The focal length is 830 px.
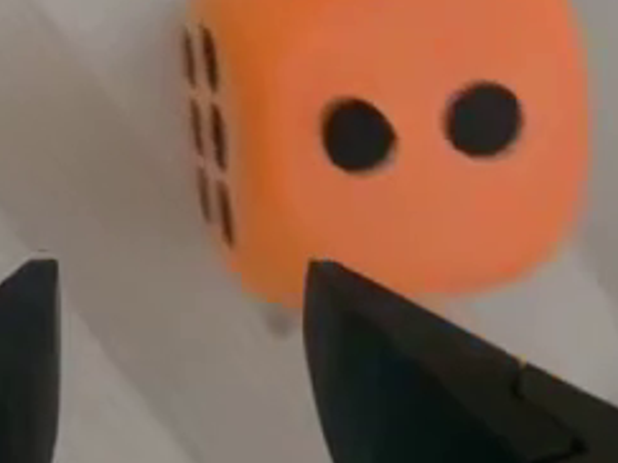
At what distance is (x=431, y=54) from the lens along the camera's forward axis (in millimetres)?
203

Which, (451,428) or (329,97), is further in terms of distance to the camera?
(329,97)

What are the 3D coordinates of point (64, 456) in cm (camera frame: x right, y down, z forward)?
(-7.8, 7.3, 26.1)

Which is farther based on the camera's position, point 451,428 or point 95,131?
point 95,131

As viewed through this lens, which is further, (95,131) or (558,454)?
(95,131)

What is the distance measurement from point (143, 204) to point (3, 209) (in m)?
0.04

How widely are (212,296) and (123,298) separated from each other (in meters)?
0.03

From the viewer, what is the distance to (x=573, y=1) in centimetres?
28.0

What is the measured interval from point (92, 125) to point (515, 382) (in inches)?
7.46

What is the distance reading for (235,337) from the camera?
10.59 inches

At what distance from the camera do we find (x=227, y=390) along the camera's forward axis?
0.890 feet

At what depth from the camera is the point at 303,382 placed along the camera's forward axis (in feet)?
0.91

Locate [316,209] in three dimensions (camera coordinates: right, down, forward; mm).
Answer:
(1, -5, 205)

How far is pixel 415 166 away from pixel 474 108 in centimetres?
1.9

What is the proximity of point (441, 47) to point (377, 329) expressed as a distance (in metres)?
0.13

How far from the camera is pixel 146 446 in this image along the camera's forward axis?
0.27 m

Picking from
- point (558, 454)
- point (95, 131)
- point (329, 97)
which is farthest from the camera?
point (95, 131)

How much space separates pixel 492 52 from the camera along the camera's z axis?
205 mm

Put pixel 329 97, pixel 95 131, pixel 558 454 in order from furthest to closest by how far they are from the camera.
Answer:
pixel 95 131 → pixel 329 97 → pixel 558 454

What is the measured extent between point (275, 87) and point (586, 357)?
0.16 m

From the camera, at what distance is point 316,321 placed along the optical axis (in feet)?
0.35

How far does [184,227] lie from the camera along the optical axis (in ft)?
0.85

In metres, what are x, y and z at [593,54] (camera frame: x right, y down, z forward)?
(0.088, -0.057, 0.285)
